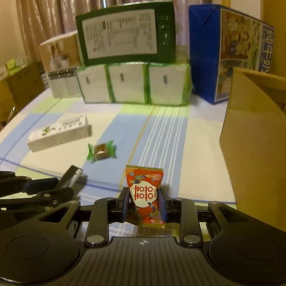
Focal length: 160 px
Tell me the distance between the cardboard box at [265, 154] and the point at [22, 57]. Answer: ~61.0 in
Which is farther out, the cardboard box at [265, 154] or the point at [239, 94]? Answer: The point at [239, 94]
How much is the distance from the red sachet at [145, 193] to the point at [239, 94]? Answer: ~6.0 in
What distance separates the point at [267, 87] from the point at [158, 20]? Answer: ~8.5 in
